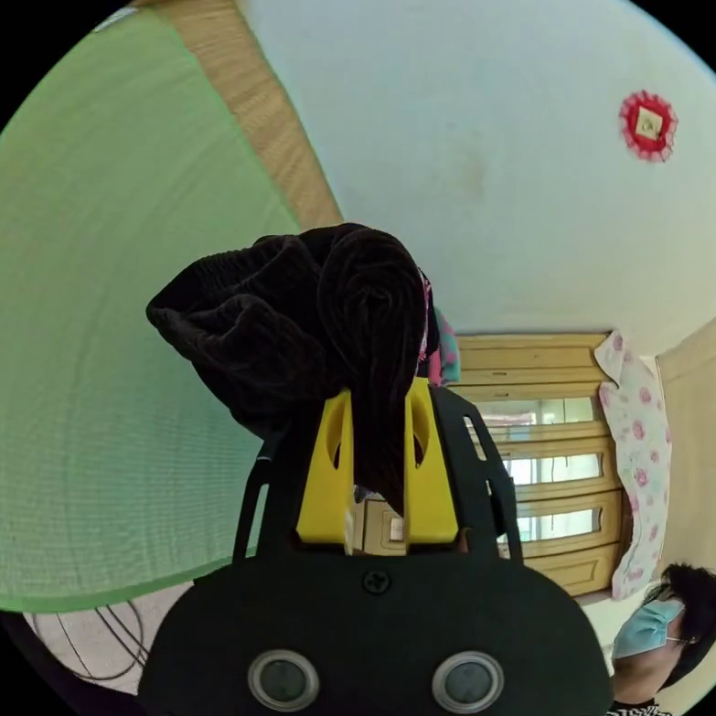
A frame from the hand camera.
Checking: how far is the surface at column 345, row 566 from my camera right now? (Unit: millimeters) It's about 45 mm away.
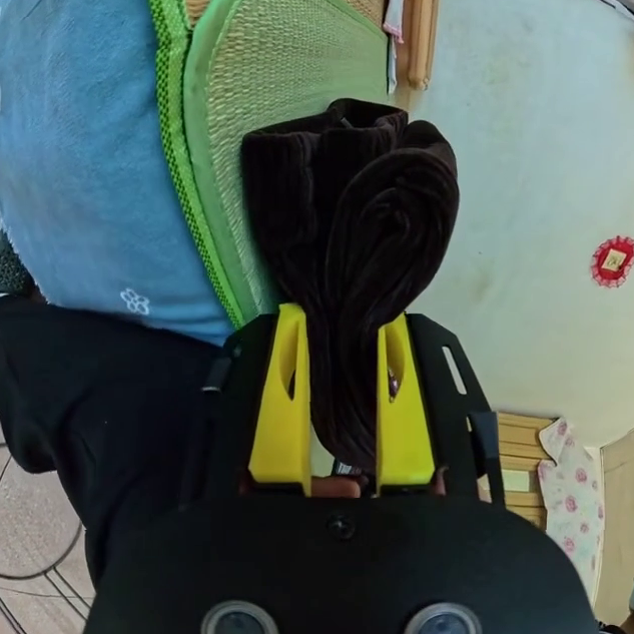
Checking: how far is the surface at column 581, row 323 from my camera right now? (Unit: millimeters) It's about 1066 mm away.
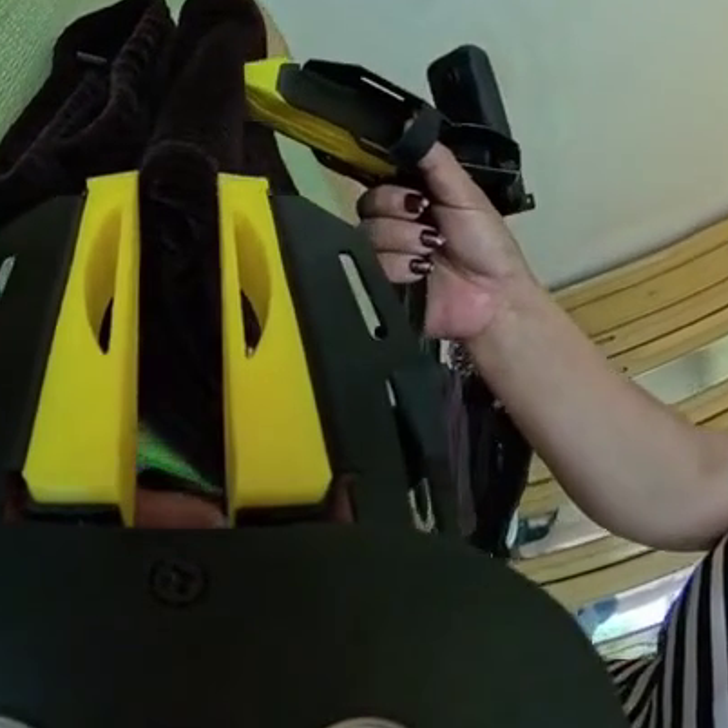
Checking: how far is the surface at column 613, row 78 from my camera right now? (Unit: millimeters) It's about 1306 mm away.
